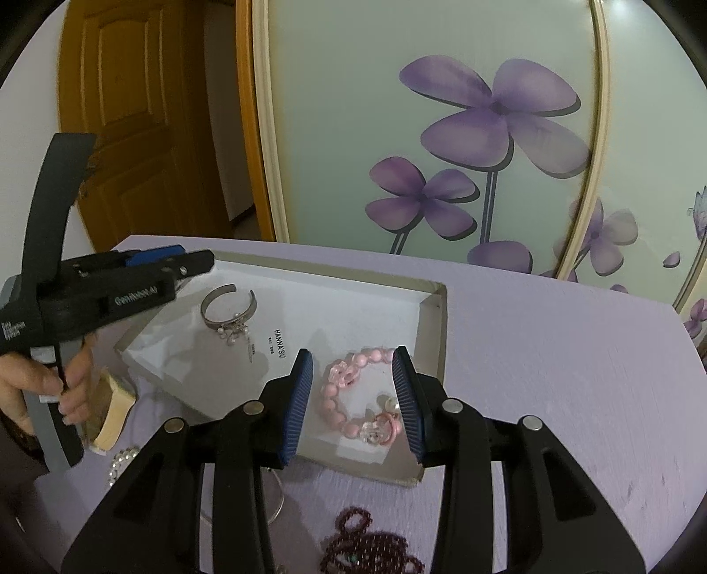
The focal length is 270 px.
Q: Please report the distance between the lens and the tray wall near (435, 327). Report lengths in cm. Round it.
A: 24 centimetres from the camera.
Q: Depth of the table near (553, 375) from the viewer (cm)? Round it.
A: Approximately 19 centimetres.
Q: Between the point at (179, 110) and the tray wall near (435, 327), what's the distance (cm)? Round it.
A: I get 176 centimetres.
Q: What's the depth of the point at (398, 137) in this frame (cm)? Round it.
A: Roughly 54 centimetres from the viewpoint.
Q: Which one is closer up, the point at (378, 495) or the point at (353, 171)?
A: It's the point at (378, 495).
